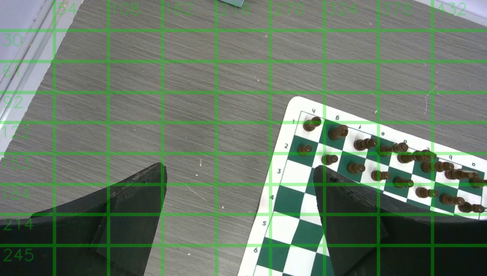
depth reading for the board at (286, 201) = 0.340 meters
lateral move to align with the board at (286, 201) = Right: 0.062 meters
